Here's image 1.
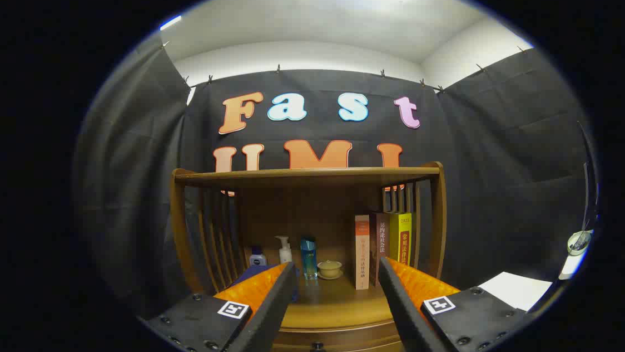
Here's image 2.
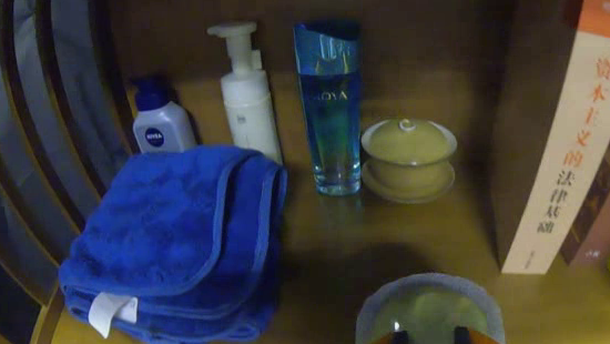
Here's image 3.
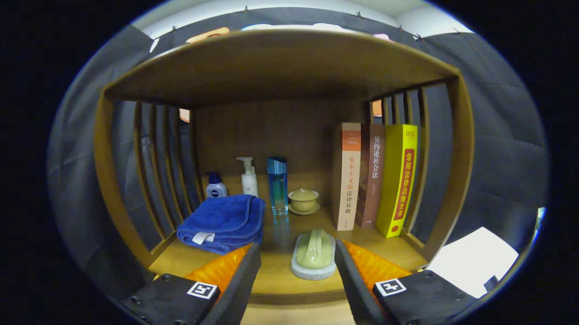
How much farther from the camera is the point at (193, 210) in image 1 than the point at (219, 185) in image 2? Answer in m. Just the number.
0.650
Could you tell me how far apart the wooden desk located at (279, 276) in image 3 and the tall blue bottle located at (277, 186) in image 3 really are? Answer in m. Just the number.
0.273
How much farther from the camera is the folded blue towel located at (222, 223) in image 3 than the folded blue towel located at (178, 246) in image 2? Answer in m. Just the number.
0.084
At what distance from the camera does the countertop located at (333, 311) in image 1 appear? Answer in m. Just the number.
0.339
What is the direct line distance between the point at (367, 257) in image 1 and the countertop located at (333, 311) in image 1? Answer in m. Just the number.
0.206
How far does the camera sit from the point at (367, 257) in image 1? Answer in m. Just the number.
0.455
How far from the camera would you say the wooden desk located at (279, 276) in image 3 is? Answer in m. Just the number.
0.232
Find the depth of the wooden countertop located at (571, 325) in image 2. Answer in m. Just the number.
0.186
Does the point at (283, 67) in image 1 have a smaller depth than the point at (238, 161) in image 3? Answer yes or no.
No.
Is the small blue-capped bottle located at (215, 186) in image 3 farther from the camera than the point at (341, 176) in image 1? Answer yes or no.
Yes.
